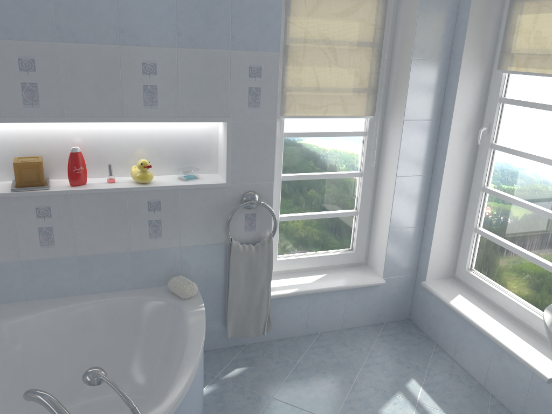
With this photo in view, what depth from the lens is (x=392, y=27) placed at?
2.74 meters

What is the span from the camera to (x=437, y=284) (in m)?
2.99

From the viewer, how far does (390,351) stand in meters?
2.85

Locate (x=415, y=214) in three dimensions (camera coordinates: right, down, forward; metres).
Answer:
(0.86, 0.05, 2.95)

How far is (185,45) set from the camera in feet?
7.26

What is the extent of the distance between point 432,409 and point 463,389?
0.91ft

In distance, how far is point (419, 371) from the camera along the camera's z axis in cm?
269

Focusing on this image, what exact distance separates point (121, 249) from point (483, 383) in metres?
2.05

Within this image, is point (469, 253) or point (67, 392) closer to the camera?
point (67, 392)

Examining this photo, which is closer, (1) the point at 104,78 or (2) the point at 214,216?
(1) the point at 104,78

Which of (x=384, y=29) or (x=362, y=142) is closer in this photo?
(x=384, y=29)

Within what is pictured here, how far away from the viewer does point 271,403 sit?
2394 mm

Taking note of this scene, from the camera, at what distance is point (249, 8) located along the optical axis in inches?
88.7

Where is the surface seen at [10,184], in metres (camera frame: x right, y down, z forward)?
(-1.27, -0.11, 2.29)

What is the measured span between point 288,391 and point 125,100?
5.44 feet

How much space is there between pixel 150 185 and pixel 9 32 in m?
0.88

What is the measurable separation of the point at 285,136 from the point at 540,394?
1811mm

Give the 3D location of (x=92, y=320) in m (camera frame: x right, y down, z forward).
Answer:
(-0.91, 0.56, 2.37)

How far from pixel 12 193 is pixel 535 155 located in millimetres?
2535

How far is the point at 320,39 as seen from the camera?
258 centimetres

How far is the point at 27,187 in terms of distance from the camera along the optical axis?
220 cm

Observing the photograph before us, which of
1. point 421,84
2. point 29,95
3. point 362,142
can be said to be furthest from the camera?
point 362,142

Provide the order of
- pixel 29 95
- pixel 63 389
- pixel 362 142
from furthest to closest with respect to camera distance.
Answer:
pixel 362 142 → pixel 63 389 → pixel 29 95
